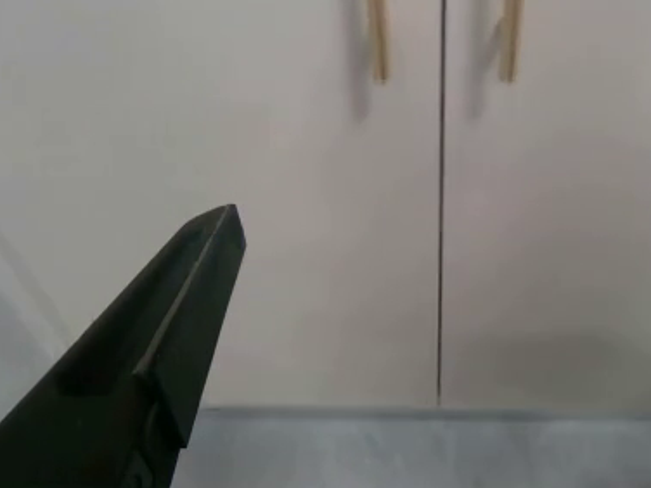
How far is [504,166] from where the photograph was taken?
1.375 feet

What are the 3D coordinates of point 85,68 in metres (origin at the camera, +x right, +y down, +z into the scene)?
(-0.160, -0.119, 0.407)

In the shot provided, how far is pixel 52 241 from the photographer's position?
536 mm

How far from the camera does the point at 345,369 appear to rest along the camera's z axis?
0.638 m

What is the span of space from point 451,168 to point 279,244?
16.9 centimetres

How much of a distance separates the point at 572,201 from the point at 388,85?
7.07 inches

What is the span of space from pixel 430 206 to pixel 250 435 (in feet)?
1.727

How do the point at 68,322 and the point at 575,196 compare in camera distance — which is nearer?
the point at 575,196

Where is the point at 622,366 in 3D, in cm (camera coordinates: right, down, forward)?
(33.1, 13.7, 58.4)

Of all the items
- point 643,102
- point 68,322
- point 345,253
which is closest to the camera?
point 643,102

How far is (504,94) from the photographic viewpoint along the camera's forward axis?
376 mm

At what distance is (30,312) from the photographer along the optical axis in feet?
2.023

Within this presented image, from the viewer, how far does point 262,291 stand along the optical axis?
557 mm

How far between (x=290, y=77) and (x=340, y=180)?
94mm

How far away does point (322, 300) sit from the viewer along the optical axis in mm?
556

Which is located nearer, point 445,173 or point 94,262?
point 445,173

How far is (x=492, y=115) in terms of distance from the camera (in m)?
0.389

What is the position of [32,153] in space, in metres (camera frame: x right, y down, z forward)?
(-0.222, -0.070, 0.467)

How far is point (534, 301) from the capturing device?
0.525 m

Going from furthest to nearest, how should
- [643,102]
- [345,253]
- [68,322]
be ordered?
[68,322], [345,253], [643,102]

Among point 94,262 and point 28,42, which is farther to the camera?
point 94,262

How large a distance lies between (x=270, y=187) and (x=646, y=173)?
0.975 ft

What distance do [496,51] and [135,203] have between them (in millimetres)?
313
